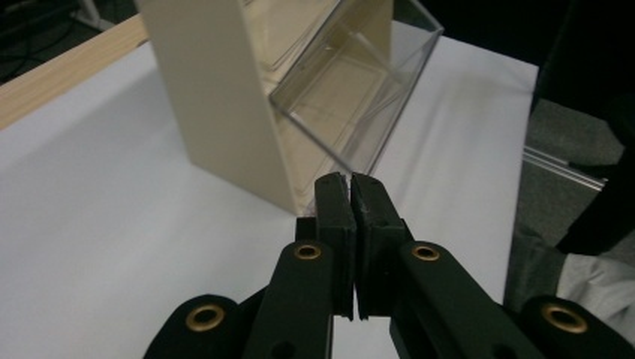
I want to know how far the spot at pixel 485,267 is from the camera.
29.5 cm
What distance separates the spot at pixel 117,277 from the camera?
26.1 cm
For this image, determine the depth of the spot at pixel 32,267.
25.9 cm
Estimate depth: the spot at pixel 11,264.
25.9 cm
